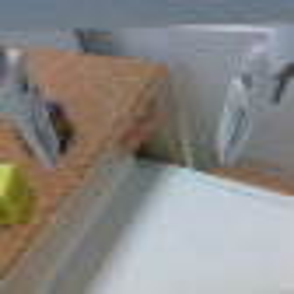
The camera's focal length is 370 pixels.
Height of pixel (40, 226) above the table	0.000 metres
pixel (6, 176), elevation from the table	0.035 metres
